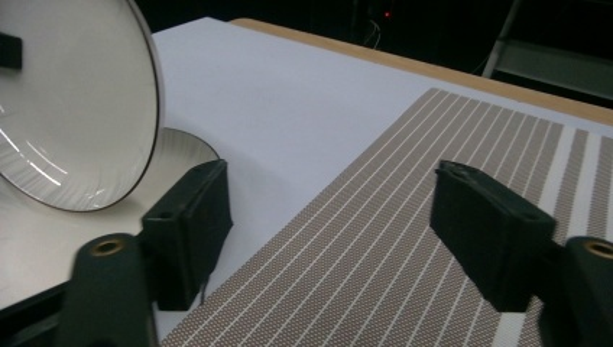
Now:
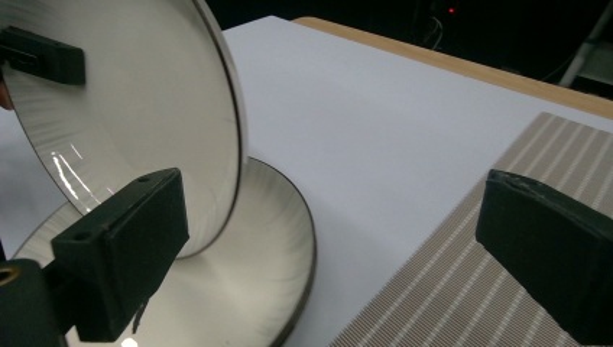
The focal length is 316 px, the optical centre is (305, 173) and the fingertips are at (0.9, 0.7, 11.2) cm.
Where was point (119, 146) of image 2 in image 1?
[49, 120]
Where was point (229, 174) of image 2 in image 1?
[149, 138]
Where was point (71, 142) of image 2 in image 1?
[1, 119]
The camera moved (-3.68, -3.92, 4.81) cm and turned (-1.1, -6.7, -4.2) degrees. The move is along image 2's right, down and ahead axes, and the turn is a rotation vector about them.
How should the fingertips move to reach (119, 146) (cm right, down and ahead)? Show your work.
Same point in image 1: (49, 120)
Lens distortion: small
With the camera's turn undone = (49, 120) rotated by (1.1, 6.7, 4.2) degrees = (109, 102)
Disparity in y = 102 - 146 = -44 px
Pixels from centre = 102 - 173 = -71 px
Depth = (focal length * move down - pixels from centre * move ahead) / disparity = (316 * (-3.92) - (-71) * 4.81) / (-44) = (-1238.72 - (-341.51)) / (-44) = -897.21 / (-44) = 20.4 cm
Right of the camera ≈ -12.2 cm
Down from the camera ≈ -1.7 cm
Offset = (right, down, depth) - fingertips = (-12.2, -1.7, 20.4) - (0.9, 0.7, 11.2) = (-13.1, -2.4, 9.2) cm
Between the fingers? no
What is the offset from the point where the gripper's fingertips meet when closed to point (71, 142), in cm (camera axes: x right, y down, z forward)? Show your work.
Same point in image 1: (1, 119)
Lens distortion: small
With the camera's turn undone = (1, 119) rotated by (1.1, 6.7, 4.2) degrees = (69, 99)
Disparity in y = 99 - 142 = -43 px
Pixels from centre = 99 - 173 = -74 px
Depth = (focal length * move down - pixels from centre * move ahead) / disparity = (316 * (-3.92) - (-74) * 4.81) / (-43) = (-1238.72 - (-355.94)) / (-43) = -882.78 / (-43) = 20.5 cm
Right of the camera ≈ -15.4 cm
Down from the camera ≈ -2.0 cm
Offset = (right, down, depth) - fingertips = (-15.4, -2.0, 20.5) - (0.9, 0.7, 11.2) = (-16.3, -2.7, 9.3) cm
Between the fingers? no
